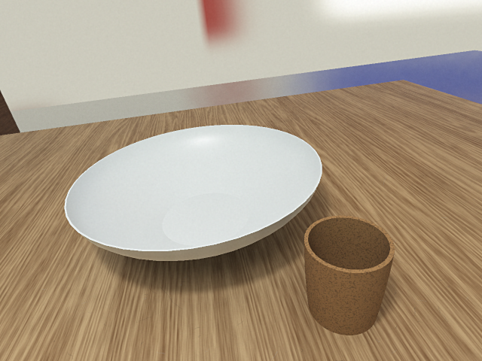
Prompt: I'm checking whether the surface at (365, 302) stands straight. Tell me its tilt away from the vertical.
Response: 3 deg

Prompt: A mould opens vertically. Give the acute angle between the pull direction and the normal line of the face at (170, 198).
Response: 28 deg

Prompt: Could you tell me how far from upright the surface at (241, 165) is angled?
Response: 56 deg

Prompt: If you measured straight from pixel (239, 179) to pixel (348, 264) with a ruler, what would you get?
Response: 184 millimeters

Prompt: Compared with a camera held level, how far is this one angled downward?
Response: 29 deg

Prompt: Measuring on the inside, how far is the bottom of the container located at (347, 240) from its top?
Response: 58 millimeters

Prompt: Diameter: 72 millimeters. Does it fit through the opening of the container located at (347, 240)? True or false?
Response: false

